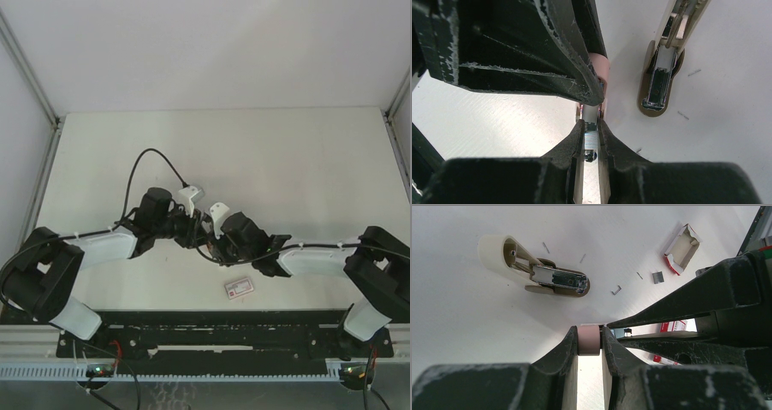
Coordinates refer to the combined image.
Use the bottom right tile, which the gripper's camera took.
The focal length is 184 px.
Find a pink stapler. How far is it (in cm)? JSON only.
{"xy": [588, 341], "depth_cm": 12.4}
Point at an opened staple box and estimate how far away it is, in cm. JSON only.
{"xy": [682, 248], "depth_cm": 27.8}
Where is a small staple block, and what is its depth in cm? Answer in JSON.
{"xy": [657, 276], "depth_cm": 25.1}
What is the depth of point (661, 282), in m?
0.253
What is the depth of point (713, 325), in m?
0.120
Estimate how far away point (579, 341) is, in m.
0.125
